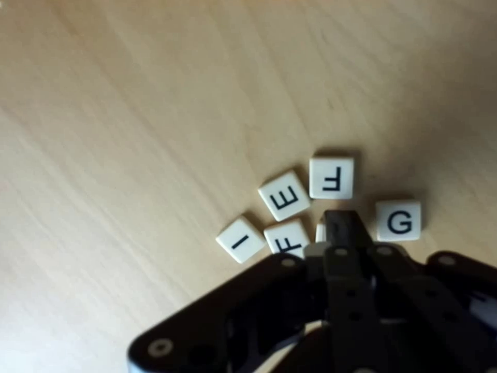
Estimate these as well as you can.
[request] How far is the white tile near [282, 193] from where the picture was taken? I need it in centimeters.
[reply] Its depth is about 17.0 centimeters.
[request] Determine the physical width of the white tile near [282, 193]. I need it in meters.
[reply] roughly 0.019 meters
